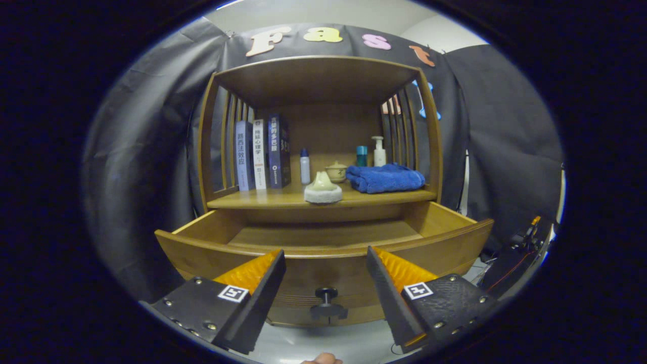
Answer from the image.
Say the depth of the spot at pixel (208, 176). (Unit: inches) 12 inches
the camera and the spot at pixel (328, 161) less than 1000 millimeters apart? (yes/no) yes
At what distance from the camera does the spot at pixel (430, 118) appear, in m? 0.31 meters
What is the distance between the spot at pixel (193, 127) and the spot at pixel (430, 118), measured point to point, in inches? 35 inches
